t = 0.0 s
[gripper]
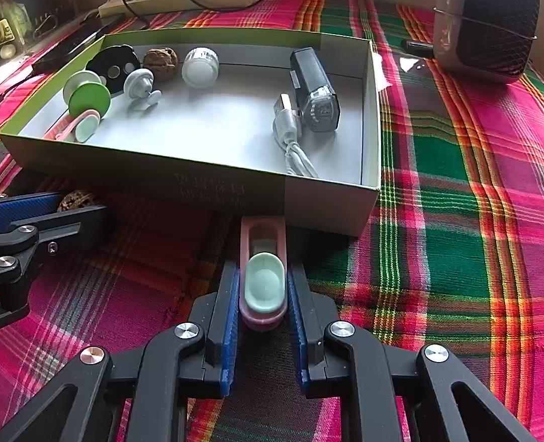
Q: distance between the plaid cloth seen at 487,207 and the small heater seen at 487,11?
0.186 meters
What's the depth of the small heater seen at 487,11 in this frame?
0.174 meters
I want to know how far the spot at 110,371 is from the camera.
0.066 meters
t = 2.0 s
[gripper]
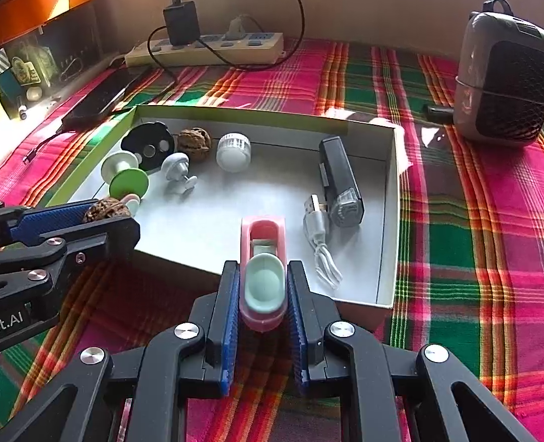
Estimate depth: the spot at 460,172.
0.239 meters
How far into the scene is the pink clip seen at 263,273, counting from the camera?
0.111 meters
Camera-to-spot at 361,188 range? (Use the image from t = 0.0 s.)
0.115 meters
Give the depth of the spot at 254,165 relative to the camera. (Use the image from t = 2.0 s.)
0.251 meters
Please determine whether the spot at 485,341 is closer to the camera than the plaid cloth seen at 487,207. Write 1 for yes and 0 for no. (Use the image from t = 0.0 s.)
1
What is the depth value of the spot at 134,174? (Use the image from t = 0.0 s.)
0.141 meters
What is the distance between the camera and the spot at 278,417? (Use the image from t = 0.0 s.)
0.101 meters
